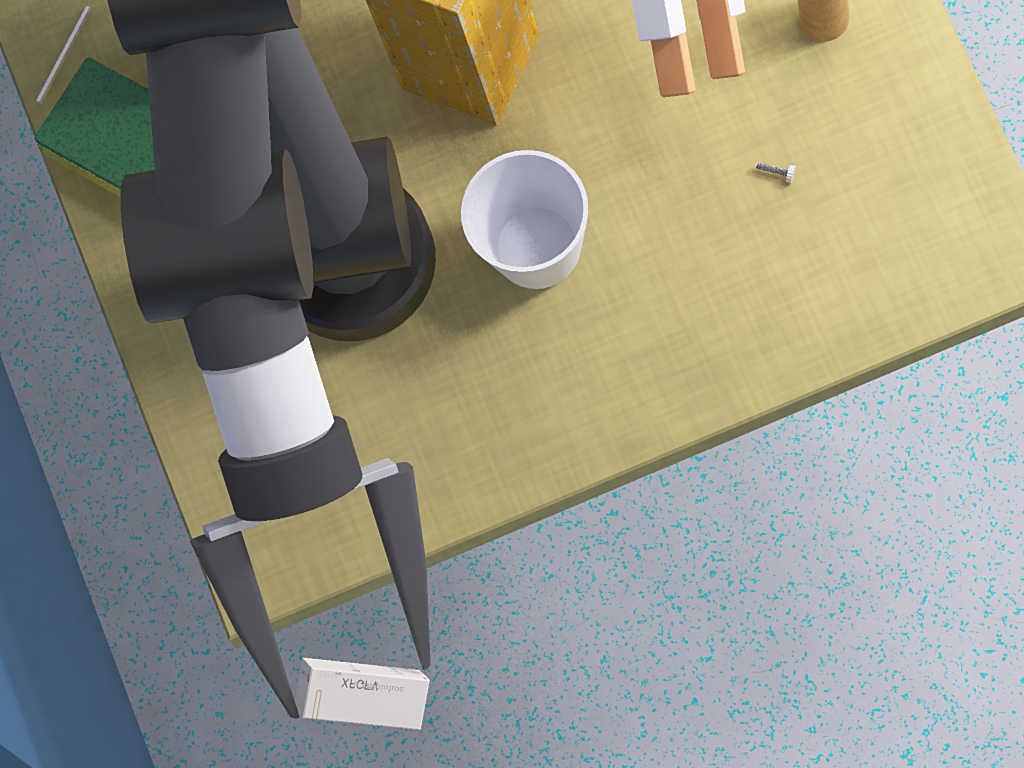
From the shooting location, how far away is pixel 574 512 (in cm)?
310.8

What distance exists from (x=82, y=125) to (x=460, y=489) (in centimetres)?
36.6

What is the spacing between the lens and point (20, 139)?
3261 millimetres

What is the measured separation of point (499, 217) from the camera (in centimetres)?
247.6

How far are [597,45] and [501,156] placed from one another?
0.144 meters

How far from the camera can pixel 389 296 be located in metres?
2.452

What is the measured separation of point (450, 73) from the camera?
8.017 ft

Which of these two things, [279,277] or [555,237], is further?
[555,237]

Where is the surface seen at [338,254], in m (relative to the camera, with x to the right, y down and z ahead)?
(-0.112, -0.084, 2.365)

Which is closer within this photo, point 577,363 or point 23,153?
point 577,363

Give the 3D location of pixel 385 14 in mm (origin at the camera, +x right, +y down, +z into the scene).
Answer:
(-82, -240, 2382)

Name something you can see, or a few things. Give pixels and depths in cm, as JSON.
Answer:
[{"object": "cup", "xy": [526, 217], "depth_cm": 248.9}]

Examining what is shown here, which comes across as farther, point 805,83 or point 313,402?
point 805,83

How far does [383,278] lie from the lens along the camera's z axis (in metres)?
2.456

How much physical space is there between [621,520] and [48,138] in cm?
77.1

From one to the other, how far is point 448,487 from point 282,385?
14.37 inches

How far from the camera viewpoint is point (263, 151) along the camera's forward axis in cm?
205.3

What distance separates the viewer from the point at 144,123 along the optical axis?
250.9 cm
